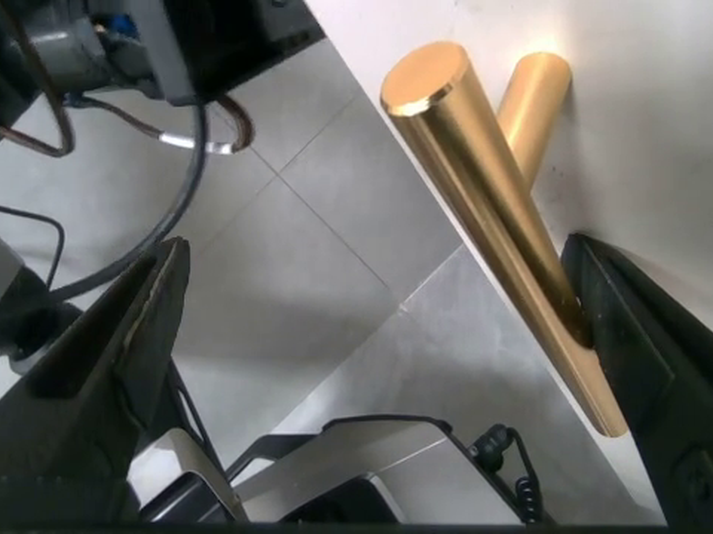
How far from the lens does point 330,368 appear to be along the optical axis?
94.2cm

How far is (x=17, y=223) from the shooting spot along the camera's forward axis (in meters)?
0.574

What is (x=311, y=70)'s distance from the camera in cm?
61.9

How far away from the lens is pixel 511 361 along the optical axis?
778mm

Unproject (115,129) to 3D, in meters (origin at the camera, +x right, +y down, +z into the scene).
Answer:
(-0.285, -0.162, 0.562)

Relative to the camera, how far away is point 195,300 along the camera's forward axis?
732 mm

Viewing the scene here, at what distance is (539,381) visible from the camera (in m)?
0.741

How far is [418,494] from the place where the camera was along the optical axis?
0.497 meters

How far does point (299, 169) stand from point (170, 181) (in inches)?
6.89

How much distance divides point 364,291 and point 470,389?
9.51 inches

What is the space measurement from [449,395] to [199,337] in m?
0.418

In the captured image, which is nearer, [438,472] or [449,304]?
[438,472]

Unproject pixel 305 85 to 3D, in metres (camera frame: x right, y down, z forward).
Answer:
(-0.066, -0.235, 0.625)

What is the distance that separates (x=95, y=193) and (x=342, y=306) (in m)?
0.436

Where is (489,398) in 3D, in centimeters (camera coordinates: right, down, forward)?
(20.9, 20.7, 76.9)

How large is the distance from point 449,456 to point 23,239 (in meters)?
0.567

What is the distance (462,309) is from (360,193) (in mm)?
289

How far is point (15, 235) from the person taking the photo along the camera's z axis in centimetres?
58.1

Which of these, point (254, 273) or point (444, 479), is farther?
point (254, 273)

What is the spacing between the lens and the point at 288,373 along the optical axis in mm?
897
